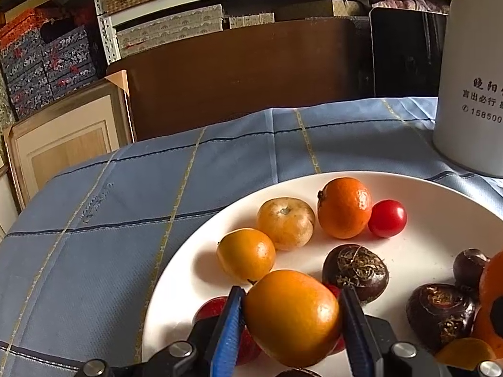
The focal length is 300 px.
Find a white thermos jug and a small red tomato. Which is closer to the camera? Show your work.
White thermos jug: at (490, 85), depth: about 23.5 cm
Small red tomato: at (389, 215), depth: about 21.1 cm
Depths: 21.1 < 23.5
Closer: small red tomato
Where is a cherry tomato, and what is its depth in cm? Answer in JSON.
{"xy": [248, 350], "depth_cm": 14.1}
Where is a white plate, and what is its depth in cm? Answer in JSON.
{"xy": [448, 223], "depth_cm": 21.3}
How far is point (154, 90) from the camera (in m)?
0.882
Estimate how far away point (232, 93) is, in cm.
94.1
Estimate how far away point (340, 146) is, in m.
0.363
